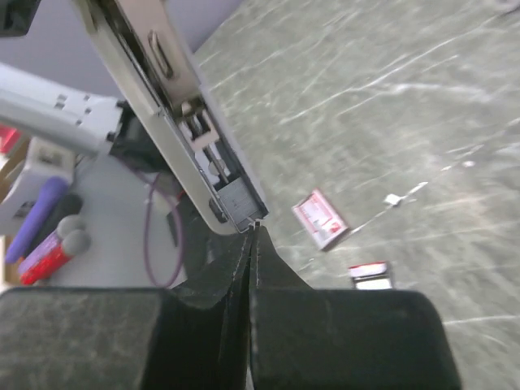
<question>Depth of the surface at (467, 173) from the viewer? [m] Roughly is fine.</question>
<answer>Approximately 0.31 meters</answer>
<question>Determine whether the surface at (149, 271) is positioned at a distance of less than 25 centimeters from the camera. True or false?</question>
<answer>False</answer>
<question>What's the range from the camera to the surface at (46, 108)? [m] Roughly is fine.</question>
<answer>Approximately 0.37 meters</answer>
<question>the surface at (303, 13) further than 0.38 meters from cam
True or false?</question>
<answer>True</answer>
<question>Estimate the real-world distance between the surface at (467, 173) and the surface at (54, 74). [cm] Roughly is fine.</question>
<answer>Approximately 72 centimeters</answer>
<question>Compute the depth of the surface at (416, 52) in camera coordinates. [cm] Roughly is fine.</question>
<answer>Approximately 38 centimeters</answer>
